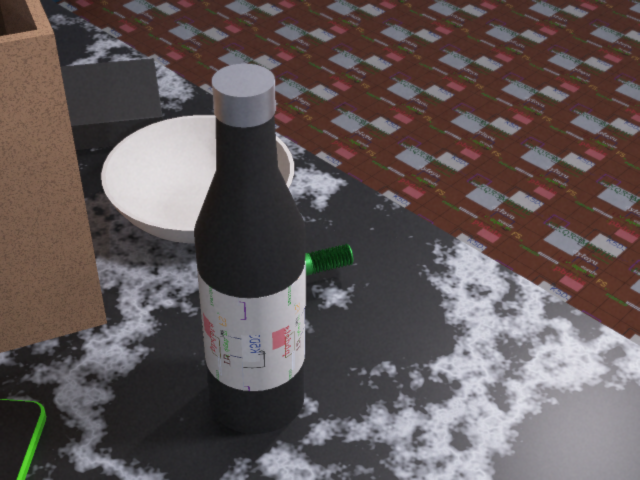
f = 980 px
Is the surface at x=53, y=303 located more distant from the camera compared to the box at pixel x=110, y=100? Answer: no
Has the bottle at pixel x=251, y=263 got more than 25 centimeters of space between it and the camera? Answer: yes
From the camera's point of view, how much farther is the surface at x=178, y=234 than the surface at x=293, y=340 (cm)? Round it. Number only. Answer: 12
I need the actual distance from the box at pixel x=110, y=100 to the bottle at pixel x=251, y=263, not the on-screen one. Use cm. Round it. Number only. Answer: 37
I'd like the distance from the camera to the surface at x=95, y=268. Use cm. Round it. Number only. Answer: 63
